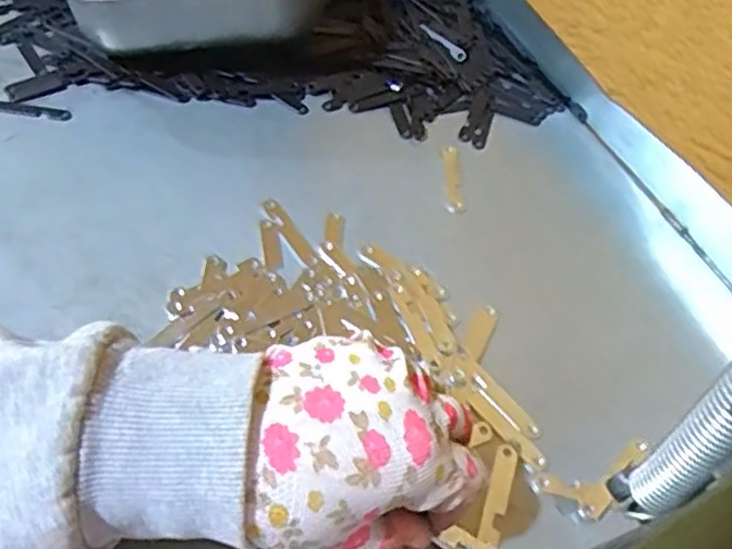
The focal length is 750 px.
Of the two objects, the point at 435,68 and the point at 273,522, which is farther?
the point at 435,68

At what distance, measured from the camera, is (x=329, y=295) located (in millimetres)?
401

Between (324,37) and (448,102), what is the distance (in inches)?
3.77

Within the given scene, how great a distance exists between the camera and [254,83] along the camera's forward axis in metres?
0.481

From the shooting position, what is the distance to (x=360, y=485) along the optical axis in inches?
10.06

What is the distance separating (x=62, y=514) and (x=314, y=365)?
99 mm

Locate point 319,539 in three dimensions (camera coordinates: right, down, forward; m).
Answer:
(-0.016, 0.093, 0.262)

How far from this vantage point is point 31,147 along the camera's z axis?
440 millimetres

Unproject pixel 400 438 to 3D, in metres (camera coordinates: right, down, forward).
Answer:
(0.012, 0.057, 0.263)

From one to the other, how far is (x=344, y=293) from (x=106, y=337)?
0.157 metres

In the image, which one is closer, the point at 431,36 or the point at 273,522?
the point at 273,522

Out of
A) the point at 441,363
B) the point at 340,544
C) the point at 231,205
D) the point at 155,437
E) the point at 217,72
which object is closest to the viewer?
the point at 155,437

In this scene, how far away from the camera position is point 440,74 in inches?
19.93

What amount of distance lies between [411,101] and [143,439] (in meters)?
0.315

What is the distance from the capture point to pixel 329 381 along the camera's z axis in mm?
274

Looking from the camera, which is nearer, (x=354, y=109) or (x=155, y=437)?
(x=155, y=437)

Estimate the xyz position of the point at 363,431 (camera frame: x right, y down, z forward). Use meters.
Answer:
(-0.001, 0.055, 0.261)

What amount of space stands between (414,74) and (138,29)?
18.0 cm

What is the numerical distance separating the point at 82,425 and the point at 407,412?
4.37 inches

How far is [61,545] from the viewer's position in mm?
243

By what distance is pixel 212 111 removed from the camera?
471 mm

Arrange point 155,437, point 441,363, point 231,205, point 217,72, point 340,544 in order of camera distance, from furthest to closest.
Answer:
point 217,72 → point 231,205 → point 441,363 → point 340,544 → point 155,437

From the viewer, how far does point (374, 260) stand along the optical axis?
0.416 metres
